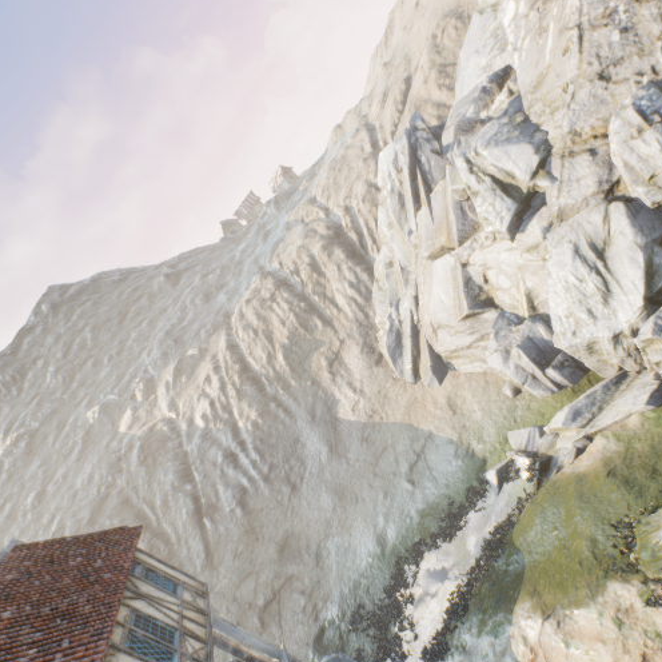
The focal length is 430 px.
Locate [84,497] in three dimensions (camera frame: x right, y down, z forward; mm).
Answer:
(-28591, 19408, 49081)

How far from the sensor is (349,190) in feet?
153

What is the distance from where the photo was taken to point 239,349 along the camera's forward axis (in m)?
49.4

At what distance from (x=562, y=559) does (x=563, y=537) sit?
2.58 feet

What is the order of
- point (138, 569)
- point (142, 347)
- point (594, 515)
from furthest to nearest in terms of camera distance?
point (142, 347) → point (594, 515) → point (138, 569)

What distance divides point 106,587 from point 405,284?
84.0 ft

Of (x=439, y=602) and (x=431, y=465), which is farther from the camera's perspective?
(x=431, y=465)

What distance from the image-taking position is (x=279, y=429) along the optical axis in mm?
36200

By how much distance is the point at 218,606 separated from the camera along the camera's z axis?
2852 cm

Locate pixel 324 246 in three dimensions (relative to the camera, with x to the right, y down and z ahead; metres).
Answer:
(-0.58, -8.45, 43.84)

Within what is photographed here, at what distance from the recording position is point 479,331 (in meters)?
24.4

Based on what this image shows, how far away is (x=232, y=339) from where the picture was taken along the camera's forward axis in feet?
169

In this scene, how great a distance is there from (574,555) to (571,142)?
16.6 m

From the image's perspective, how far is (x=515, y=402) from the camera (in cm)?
2152

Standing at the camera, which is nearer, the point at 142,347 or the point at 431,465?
the point at 431,465

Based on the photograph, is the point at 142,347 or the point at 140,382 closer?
the point at 140,382

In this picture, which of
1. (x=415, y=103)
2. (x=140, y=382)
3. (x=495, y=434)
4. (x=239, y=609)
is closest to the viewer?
(x=495, y=434)

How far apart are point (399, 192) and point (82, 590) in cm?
2745

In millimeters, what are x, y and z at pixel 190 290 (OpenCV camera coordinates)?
(-25952, -7296, 79992)

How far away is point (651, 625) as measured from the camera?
10284mm

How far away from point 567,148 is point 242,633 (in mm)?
22759

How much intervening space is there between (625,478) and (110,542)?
55.8ft

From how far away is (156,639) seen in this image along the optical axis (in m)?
10.1
